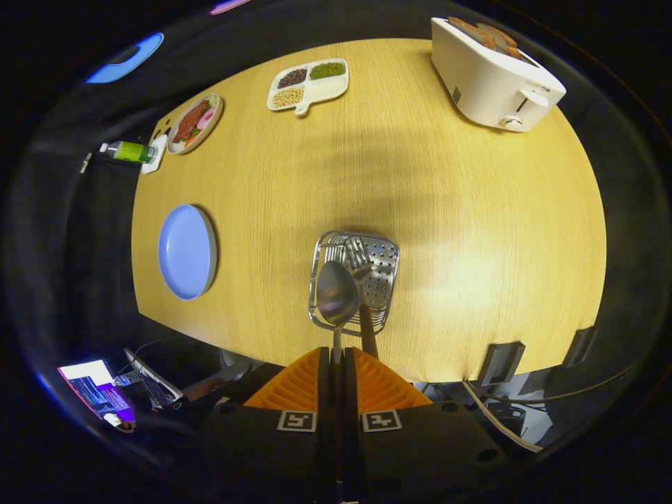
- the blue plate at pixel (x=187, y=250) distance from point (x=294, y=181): 11.4 inches
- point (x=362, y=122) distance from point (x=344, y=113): 1.5 inches
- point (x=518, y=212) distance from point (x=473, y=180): 2.9 inches
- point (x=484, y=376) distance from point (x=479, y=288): 5.6 inches
